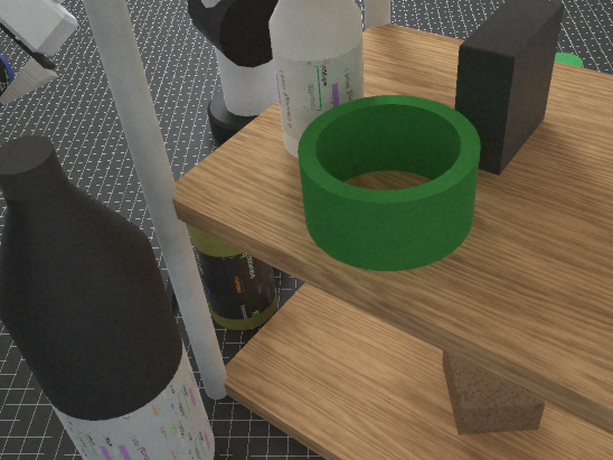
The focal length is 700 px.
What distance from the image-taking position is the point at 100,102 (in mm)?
939

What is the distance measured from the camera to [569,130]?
44.8cm

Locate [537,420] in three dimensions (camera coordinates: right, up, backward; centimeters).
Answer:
(16.4, -13.5, -50.9)

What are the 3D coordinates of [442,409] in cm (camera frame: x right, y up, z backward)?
(10.2, -13.6, -53.6)

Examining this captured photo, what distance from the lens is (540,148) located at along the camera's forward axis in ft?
1.44

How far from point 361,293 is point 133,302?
118mm

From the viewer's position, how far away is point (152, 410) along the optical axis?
1.316 ft

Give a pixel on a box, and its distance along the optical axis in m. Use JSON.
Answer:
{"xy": [508, 76], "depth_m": 0.377}

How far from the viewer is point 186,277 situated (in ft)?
1.56

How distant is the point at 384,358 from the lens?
0.57 meters

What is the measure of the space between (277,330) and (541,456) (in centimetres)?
22.6

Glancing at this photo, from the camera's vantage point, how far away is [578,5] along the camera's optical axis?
101.0 centimetres

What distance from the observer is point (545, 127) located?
0.45 metres

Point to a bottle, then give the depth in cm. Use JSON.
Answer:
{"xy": [100, 334], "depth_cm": 34.4}

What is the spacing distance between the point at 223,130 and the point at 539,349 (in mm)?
556

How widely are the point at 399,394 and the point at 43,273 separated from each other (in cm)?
31.6
